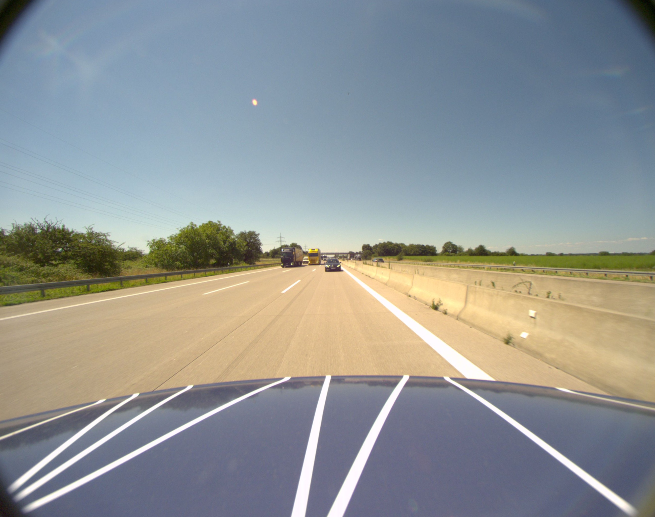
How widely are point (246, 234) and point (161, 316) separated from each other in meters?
53.3

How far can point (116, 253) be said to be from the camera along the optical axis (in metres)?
23.6

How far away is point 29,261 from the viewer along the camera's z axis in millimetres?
18012

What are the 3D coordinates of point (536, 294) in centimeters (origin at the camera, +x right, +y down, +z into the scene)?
(540, 86, 597)

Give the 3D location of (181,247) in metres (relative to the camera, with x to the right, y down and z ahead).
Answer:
(-23.78, -2.23, 37.13)

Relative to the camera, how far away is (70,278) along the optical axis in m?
18.8

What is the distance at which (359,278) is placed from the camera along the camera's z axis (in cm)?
1779

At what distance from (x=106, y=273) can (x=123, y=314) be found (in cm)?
2208

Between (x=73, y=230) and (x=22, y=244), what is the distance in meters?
4.23

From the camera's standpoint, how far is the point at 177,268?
3340 cm

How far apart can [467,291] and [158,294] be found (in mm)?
14574

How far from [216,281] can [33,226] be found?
62.7ft

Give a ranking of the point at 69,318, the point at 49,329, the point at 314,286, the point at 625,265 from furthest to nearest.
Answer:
the point at 625,265, the point at 314,286, the point at 69,318, the point at 49,329

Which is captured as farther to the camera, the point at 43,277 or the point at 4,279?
the point at 43,277

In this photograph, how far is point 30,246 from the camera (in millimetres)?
20473

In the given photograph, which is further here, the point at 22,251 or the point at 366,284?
the point at 22,251

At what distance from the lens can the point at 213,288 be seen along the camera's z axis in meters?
13.8

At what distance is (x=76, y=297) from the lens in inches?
457

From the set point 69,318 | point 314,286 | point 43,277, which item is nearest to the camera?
point 69,318

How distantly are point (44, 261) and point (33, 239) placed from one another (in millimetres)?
2715

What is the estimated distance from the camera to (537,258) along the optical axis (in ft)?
159

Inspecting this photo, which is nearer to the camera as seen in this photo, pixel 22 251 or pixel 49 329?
pixel 49 329

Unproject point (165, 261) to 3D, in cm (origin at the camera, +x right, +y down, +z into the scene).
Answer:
(-2338, 12, 3287)
